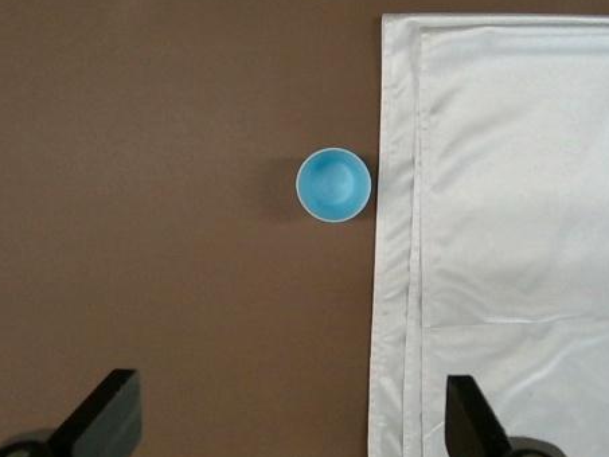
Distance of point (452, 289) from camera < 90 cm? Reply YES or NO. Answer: YES
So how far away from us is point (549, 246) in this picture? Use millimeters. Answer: 616 mm
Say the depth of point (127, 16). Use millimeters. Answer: 608 mm
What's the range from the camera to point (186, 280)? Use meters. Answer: 0.636 m
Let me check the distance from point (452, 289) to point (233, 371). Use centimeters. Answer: 28.3 cm
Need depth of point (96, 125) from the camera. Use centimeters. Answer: 62.1 cm
